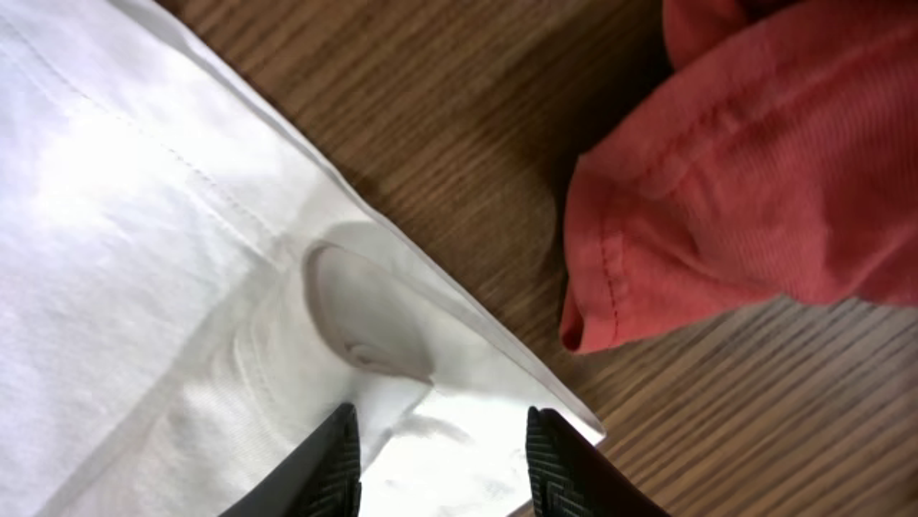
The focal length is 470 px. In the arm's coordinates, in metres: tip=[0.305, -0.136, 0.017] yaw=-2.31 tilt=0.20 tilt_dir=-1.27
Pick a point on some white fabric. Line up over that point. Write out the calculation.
White fabric: pixel (224, 303)
Going straight down, the gripper lands at: (444, 370)
Error right in the picture ≈ -0.053 m
Error up in the picture ≈ 0.018 m
Picture right, in the arm's axes = (cos(yaw), sin(yaw)) = (cos(-2.31), sin(-2.31)) = (-0.674, -0.739)
Picture up, in the arm's axes = (-sin(yaw), cos(yaw)) = (0.739, -0.674)
Move = error right × picture right + error up × picture up = -0.053 × (-0.674, -0.739) + 0.018 × (0.739, -0.674) = (0.049, 0.027) m
New position = tip + move = (0.305, -0.136) + (0.049, 0.027) = (0.354, -0.109) m
Distance to move = √(0.049² + 0.027²) = 0.056 m
Lined up to begin with (within 0.02 m)? 0.056 ≥ 0.02, so no
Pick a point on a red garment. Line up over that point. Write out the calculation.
Red garment: pixel (743, 193)
Going straight down, the gripper lands at: (444, 370)
Error right in the picture ≈ 0.052 m
Error up in the picture ≈ 0.048 m
Picture right, in the arm's axes = (cos(yaw), sin(yaw)) = (cos(-2.31), sin(-2.31)) = (-0.674, -0.739)
Picture up, in the arm's axes = (-sin(yaw), cos(yaw)) = (0.739, -0.674)
Move = error right × picture right + error up × picture up = 0.052 × (-0.674, -0.739) + 0.048 × (0.739, -0.674) = (0.000, -0.071) m
New position = tip + move = (0.305, -0.136) + (0.000, -0.071) = (0.305, -0.207) m
Distance to move = √(0.000² + (-0.071)²) = 0.071 m
Lined up to begin with (within 0.02 m)? 0.071 ≥ 0.02, so no
